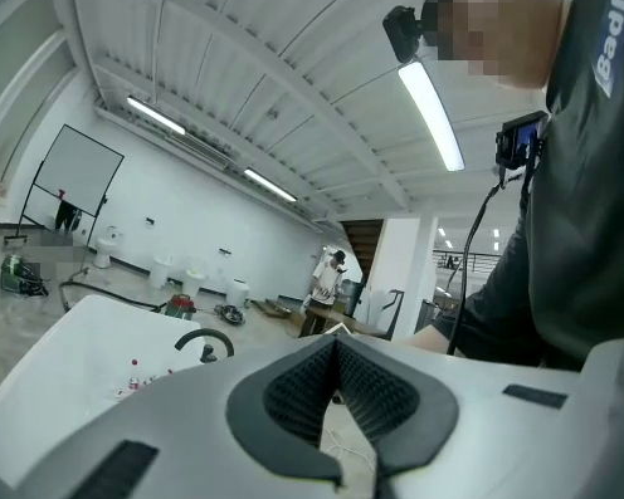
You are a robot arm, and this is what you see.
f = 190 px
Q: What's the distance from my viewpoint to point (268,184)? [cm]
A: It's 361.8 centimeters away.
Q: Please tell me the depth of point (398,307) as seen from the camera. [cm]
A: Around 317.1 centimeters.
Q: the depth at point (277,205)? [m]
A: I'd say 4.926 meters.
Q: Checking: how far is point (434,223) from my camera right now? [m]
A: Close to 2.675 meters.
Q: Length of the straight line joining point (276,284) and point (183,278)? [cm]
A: That's roughly 243.1 centimeters.
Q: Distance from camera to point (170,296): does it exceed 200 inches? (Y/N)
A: N
